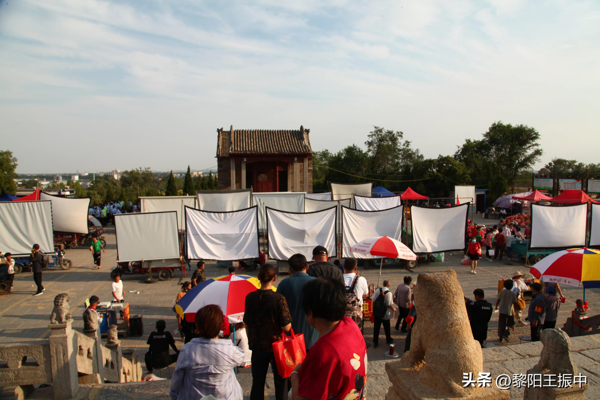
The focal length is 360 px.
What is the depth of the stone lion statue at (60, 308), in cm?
442.6
